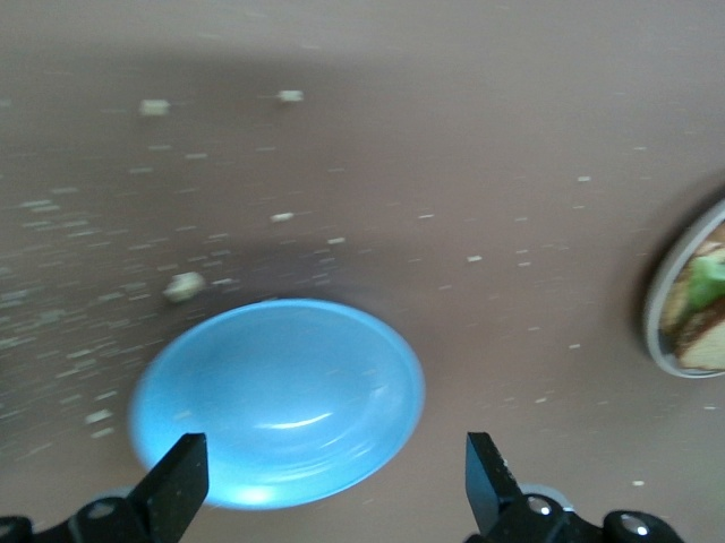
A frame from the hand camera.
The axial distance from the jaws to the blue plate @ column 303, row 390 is 16.8 cm.
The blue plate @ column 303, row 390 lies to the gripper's left.
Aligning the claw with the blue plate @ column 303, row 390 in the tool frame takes 3.8 cm to the left and 4.0 cm down.
